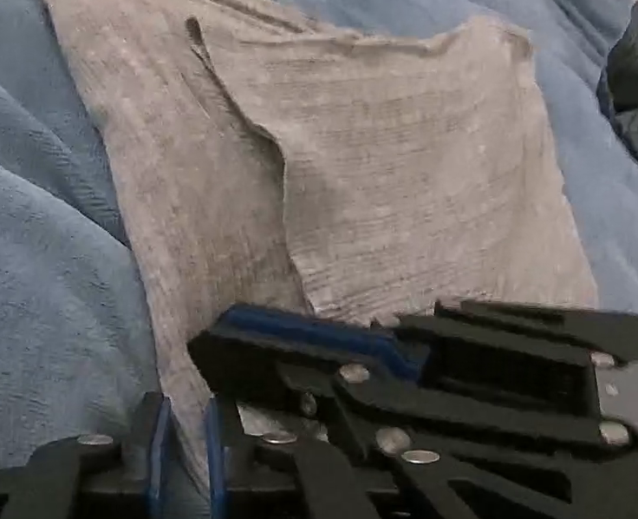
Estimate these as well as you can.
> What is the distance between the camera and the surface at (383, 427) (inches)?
Around 5.2 in
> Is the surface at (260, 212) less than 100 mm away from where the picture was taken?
Nope
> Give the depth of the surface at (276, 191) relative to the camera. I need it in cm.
Around 19.6 cm
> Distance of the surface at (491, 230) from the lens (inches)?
Around 9.7 in
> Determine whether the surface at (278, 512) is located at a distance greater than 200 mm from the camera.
Nope
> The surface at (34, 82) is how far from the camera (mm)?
Around 192 mm
